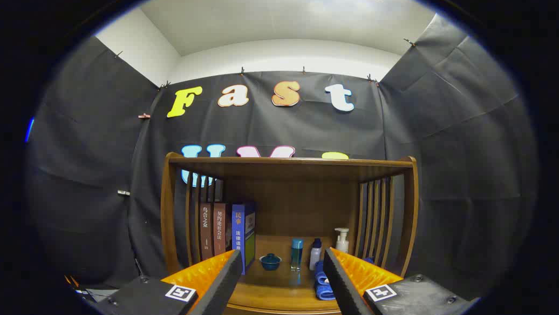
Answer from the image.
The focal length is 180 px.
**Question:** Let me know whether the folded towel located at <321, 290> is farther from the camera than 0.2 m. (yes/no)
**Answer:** yes

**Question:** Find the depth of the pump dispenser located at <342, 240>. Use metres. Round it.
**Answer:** 0.52 m

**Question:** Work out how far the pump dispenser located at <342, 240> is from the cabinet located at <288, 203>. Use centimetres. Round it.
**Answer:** 26 cm

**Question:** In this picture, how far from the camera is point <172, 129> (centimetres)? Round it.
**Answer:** 116 cm

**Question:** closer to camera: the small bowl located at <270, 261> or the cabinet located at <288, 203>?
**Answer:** the small bowl

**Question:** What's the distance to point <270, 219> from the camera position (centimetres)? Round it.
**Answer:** 65 cm

